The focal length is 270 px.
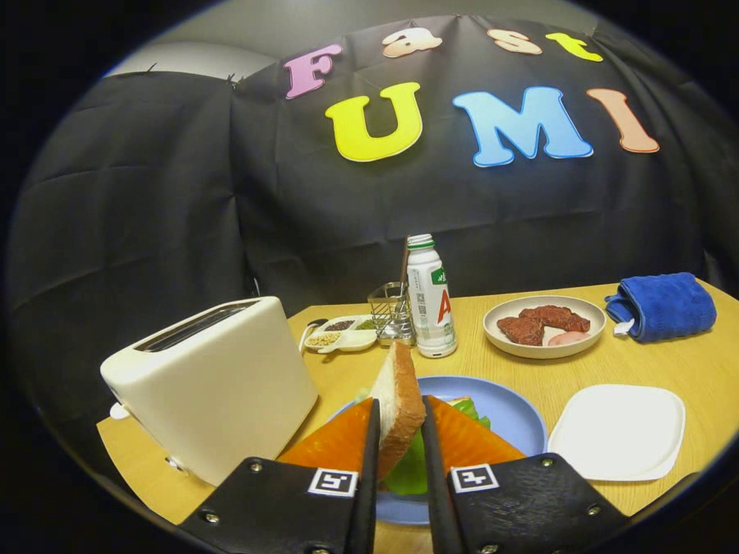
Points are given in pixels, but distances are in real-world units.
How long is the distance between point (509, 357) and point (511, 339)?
0.041 meters

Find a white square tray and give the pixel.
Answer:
(617, 431)

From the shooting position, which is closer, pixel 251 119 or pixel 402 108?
pixel 402 108

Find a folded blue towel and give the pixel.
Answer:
[662, 306]

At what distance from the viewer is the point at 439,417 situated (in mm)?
104

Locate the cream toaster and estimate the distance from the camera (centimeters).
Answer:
[214, 381], 16.7 centimeters

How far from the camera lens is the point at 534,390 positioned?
0.765ft

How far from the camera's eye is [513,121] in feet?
1.704

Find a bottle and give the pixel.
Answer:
(431,297)

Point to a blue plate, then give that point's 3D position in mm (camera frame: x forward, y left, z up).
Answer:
[510, 414], at (194, -133, -153)

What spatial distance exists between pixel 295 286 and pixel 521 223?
2.488 ft

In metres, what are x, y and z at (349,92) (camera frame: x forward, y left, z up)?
(0.691, 0.090, 0.732)

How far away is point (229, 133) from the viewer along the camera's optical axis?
2.800 ft

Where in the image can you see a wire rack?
(391, 311)

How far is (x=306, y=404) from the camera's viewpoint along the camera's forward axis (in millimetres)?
272

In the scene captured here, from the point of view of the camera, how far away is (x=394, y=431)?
9.7cm

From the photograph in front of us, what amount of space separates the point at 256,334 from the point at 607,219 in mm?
815

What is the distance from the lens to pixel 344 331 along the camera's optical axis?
533 mm

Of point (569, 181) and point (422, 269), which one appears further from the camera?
point (569, 181)

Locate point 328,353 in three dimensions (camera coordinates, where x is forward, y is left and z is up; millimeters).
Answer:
(474, 79, -162)

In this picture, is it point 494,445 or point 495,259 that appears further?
point 495,259

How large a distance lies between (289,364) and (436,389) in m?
0.165

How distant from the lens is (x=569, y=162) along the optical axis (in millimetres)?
485
